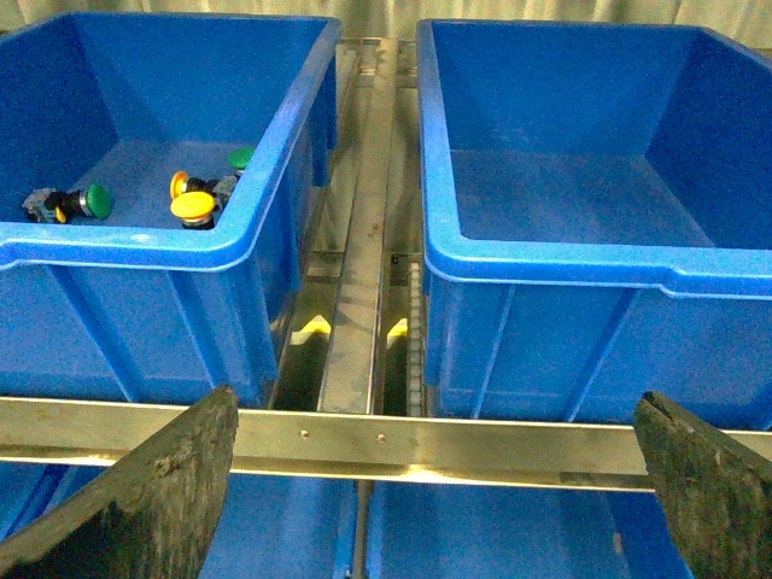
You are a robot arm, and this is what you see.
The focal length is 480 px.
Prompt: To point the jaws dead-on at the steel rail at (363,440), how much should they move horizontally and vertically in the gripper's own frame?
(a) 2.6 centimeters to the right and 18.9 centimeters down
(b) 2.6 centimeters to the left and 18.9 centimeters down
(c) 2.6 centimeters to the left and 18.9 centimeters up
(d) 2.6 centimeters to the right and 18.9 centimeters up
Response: (b) 2.6 centimeters to the left and 18.9 centimeters down

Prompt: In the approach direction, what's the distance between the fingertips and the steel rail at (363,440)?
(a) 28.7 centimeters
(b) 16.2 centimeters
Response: (b) 16.2 centimeters

